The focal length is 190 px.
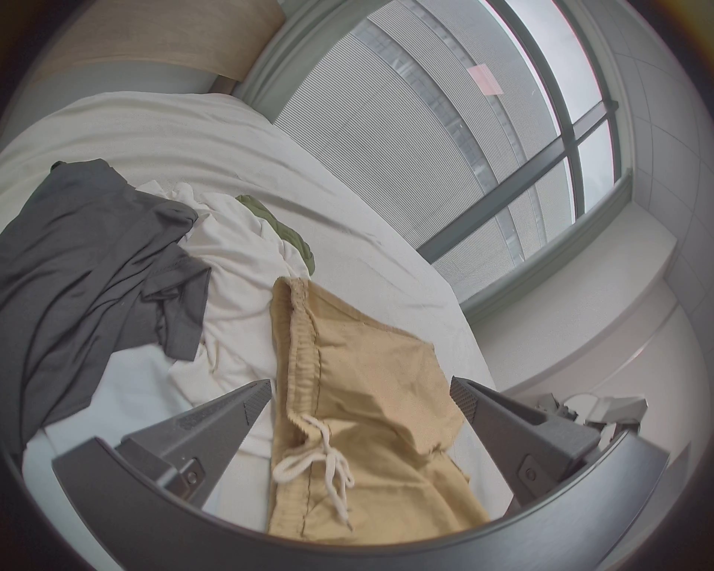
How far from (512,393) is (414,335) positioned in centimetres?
184.1

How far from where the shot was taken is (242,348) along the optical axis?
0.473ft

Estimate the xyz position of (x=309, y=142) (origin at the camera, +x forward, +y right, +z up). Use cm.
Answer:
(91.1, -26.2, 79.2)

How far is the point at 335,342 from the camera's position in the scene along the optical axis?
19.3 centimetres

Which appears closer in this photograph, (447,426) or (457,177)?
(447,426)

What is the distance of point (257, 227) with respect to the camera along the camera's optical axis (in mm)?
238

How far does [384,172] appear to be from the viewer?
42.57 inches

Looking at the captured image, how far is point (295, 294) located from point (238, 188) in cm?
26.4

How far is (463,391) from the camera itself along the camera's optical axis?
0.261 feet

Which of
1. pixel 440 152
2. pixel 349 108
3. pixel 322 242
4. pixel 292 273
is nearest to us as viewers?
pixel 292 273

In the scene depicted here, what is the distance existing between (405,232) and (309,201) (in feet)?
3.46

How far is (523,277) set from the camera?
4.782 ft

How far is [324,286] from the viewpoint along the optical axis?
1.094 ft

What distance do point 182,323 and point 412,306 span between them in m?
0.55

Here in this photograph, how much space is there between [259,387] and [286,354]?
0.09 m

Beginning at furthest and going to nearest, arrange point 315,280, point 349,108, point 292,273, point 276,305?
point 349,108 > point 315,280 > point 292,273 > point 276,305

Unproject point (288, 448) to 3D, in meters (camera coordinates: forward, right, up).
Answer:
(0.133, -0.060, -0.145)

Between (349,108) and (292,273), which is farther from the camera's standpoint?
(349,108)

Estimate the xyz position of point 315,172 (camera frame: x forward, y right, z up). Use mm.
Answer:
(691, -161, 445)

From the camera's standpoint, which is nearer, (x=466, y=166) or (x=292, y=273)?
(x=292, y=273)

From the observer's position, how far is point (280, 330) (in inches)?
6.73

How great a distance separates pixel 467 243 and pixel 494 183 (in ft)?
1.68

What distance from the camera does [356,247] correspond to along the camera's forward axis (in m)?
0.53
